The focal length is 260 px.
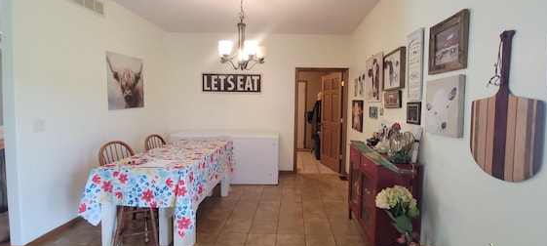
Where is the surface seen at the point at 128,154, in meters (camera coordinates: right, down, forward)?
(-1.91, 0.41, 3.51)

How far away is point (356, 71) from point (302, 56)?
3.51 feet

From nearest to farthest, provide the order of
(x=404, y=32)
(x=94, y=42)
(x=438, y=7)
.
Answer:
(x=438, y=7), (x=404, y=32), (x=94, y=42)

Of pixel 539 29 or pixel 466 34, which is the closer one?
pixel 539 29

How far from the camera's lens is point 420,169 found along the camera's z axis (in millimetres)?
2034

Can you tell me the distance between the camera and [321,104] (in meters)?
6.05

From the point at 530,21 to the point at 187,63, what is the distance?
187 inches

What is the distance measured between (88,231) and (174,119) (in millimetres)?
2462

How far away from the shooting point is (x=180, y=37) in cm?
486

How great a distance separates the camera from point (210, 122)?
495 cm

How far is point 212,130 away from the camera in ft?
16.2

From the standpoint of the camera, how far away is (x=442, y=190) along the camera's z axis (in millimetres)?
1780

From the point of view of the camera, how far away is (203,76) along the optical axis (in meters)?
4.87

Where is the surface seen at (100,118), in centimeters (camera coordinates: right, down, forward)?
(-212, -6, 329)

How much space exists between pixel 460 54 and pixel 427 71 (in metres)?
0.44

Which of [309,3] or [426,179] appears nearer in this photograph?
[426,179]

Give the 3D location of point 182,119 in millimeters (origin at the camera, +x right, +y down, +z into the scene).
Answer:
(-1707, -70, 4973)

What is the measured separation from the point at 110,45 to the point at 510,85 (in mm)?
4047

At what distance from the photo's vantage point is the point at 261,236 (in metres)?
2.65

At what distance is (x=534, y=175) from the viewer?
1043 mm

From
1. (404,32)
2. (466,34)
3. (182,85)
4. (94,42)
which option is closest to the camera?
(466,34)

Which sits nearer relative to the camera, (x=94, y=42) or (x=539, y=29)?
(x=539, y=29)

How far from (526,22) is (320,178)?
3869 mm
